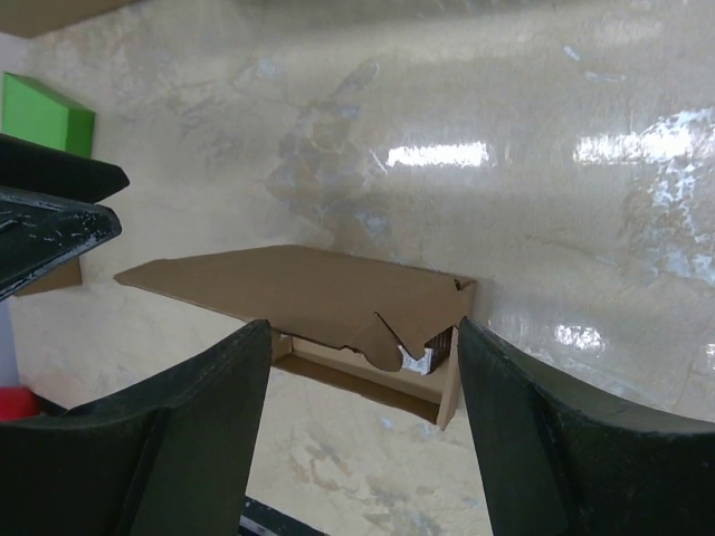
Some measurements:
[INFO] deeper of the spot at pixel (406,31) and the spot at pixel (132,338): The spot at pixel (132,338)
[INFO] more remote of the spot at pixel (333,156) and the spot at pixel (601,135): The spot at pixel (333,156)
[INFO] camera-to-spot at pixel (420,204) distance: 0.256 m
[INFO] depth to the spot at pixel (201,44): 0.328 m
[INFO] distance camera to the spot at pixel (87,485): 0.055 m
